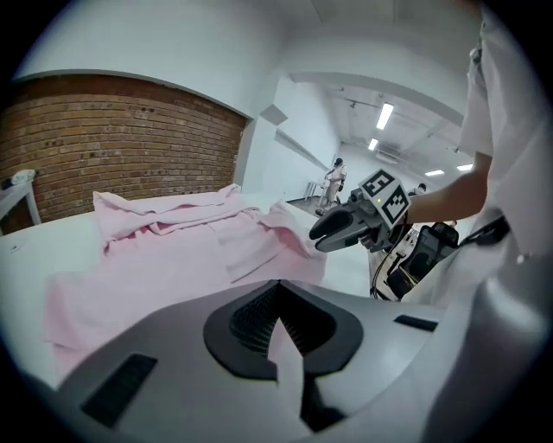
lens-to-point at (291, 131) distance = 213.1cm.
the garment at (172, 252) range from camera = 18.0cm.
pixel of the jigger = Can't see any jigger.
distance the point at (255, 165) to the point at (287, 195) = 181.5cm.
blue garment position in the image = Not in view.
